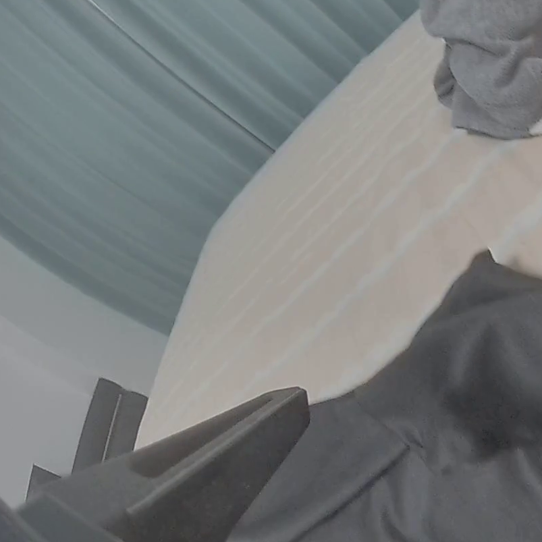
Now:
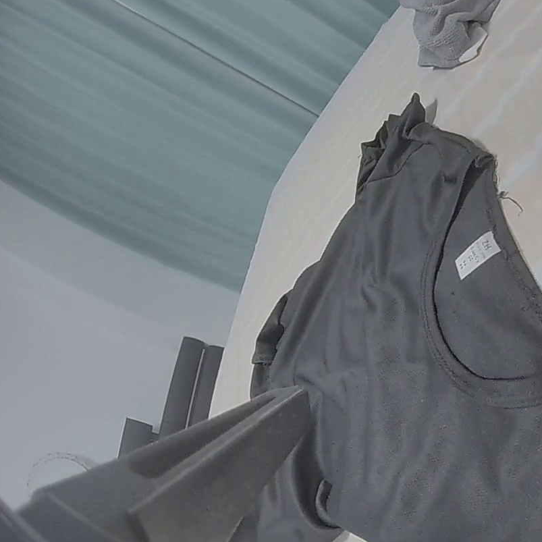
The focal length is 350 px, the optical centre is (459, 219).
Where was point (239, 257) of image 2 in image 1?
[169, 296]
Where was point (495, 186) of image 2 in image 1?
out of view
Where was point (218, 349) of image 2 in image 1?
[139, 398]
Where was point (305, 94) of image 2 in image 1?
[260, 122]
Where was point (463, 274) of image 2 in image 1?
out of view
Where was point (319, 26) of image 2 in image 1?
[289, 51]
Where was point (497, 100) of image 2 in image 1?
out of view
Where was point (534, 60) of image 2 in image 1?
out of view
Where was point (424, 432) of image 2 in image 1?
out of view
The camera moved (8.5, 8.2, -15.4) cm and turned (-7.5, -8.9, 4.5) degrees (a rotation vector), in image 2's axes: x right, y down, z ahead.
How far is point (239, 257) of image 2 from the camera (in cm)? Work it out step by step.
In image 1: (169, 296)
Lens distortion: too large to triangulate
Estimated depth ≈ 215.7 cm
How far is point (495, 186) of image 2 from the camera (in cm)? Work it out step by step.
In image 1: out of view, so can't triangulate
Estimated depth ≈ 25.0 cm
